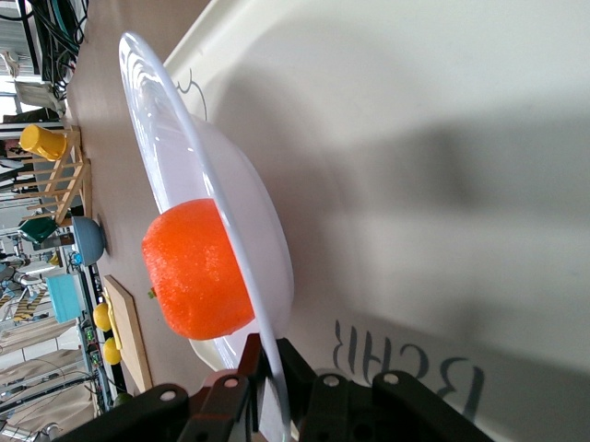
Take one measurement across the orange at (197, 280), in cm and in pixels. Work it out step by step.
True span ~ 6.5 cm
Edge pixels: (171, 209), (217, 336)
Apparent span = sqrt((217 - 171)**2 + (336 - 209)**2) = 135 px
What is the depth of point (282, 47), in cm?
17.7
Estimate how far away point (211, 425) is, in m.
0.089
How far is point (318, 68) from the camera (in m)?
0.160
